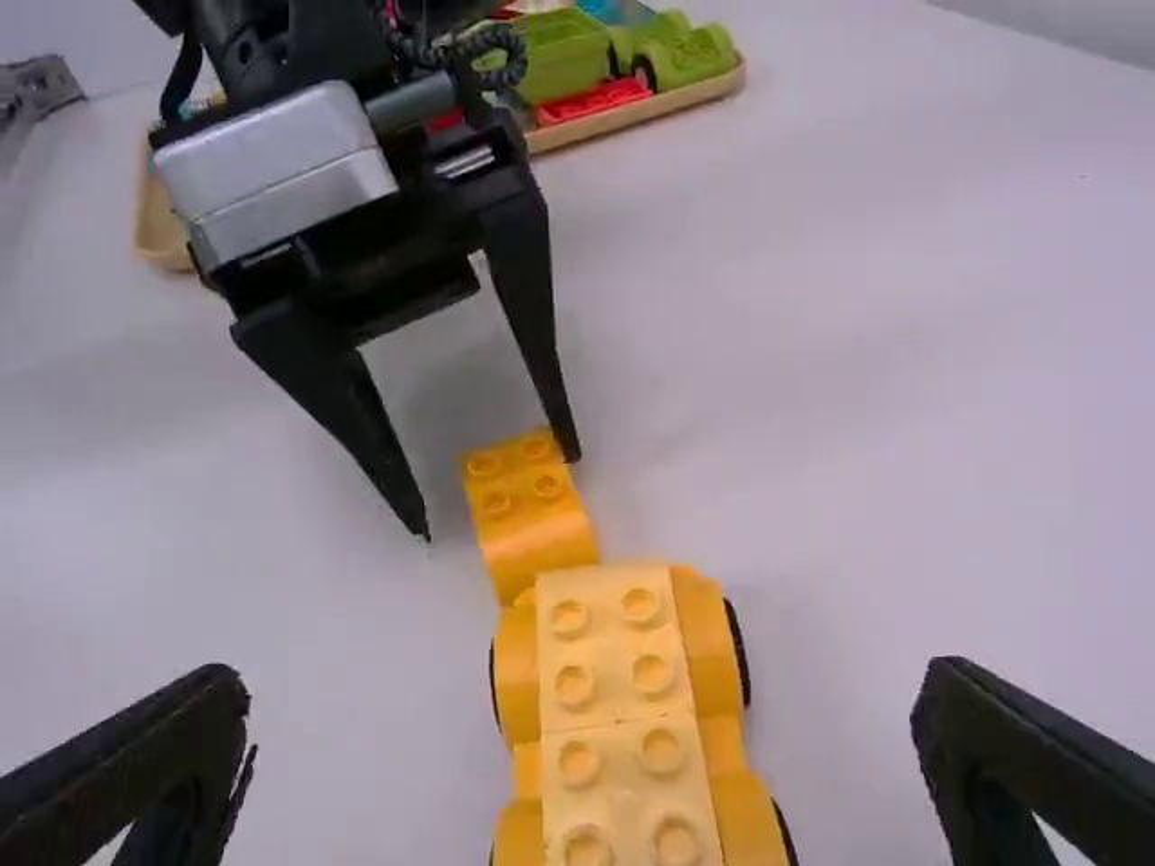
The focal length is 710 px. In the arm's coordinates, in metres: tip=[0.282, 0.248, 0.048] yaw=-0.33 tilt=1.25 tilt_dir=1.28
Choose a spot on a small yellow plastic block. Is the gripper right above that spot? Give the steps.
Small yellow plastic block: pixel (531, 518)
Where the gripper would land: (622, 821)
Error right in the image ≈ -0.025 m
Error up in the image ≈ 0.088 m
Image right, in the arm's axes = (cos(yaw), sin(yaw)) = (cos(-0.33), sin(-0.33)) = (0.946, -0.324)
Image up, in the arm's axes = (-sin(yaw), cos(yaw)) = (0.324, 0.946)
Move = error right × image right + error up × image up = -0.025 × (0.946, -0.324) + 0.088 × (0.324, 0.946) = (0.005, 0.091) m
Target = tip + move = (0.282, 0.248) + (0.005, 0.091) = (0.287, 0.339) m
Length of the move = √(0.005² + 0.091²) = 0.091 m
Lined up (within 0.02 m)? 0.091 ≥ 0.02, so no
